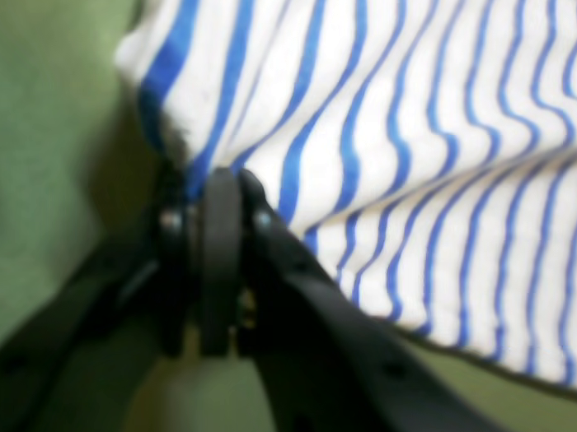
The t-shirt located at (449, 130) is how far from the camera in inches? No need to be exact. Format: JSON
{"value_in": 7}

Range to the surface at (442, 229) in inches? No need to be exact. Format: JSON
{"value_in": 7}

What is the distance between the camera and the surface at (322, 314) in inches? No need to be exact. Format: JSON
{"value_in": 3}

